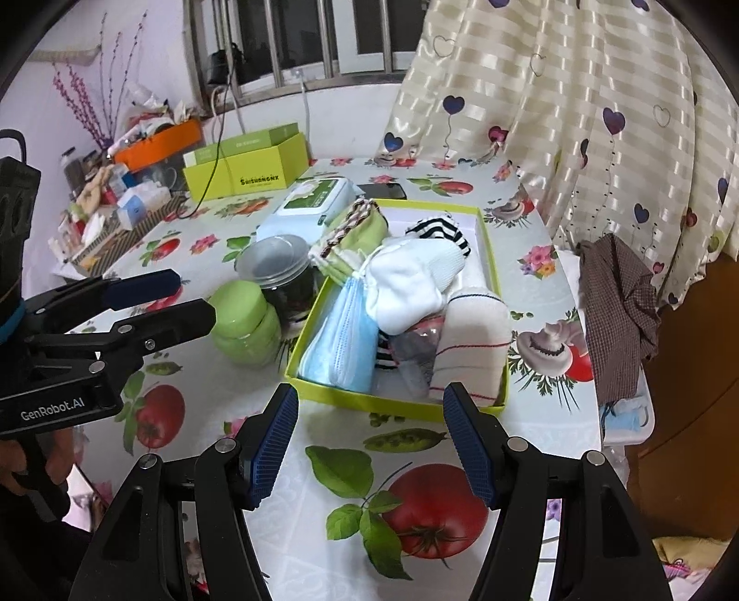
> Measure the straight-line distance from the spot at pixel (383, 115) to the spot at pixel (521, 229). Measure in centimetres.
approximately 42.1 cm
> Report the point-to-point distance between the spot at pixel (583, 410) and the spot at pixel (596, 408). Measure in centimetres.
approximately 1.3 cm
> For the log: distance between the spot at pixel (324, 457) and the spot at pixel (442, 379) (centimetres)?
approximately 9.6 cm
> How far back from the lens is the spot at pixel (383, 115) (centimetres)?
approximately 52.7 cm
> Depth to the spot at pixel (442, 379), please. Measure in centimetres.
approximately 16.7 cm
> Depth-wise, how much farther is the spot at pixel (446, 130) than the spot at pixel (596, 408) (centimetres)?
approximately 32.2 cm
